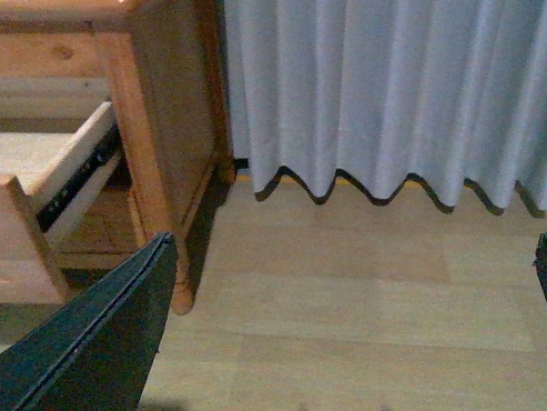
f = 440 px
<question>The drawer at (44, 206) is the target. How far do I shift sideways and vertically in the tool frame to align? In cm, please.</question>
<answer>You'd move 26.2 cm to the left and 17.9 cm down.</answer>
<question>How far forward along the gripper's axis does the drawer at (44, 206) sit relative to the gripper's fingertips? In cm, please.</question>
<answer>Roughly 24.9 cm ahead of the tips.</answer>
